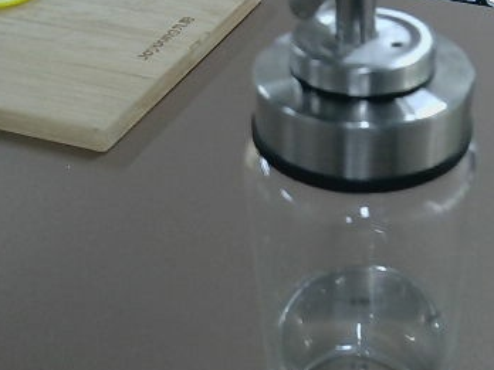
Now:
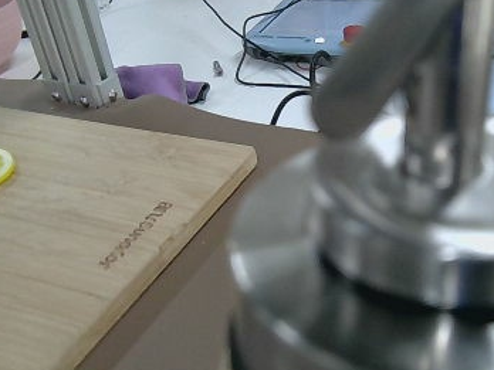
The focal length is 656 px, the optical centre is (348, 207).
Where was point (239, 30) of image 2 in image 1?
out of view
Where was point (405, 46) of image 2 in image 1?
moved
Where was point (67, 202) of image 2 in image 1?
[95, 14]
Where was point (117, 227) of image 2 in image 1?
[147, 32]
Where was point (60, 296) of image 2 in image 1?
[108, 77]
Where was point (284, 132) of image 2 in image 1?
out of view
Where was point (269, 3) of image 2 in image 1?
out of view
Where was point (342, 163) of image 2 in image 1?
moved
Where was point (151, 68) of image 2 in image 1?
out of view
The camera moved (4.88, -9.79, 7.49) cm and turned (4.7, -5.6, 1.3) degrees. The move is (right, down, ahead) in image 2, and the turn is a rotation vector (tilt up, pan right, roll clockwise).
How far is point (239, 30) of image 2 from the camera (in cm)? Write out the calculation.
Match in image 1: out of view, so can't triangulate
Depth by eye ≈ 104.3 cm
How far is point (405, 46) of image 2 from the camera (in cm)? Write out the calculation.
Match in image 1: it moved, so can't triangulate
Depth by eye ≈ 12.9 cm
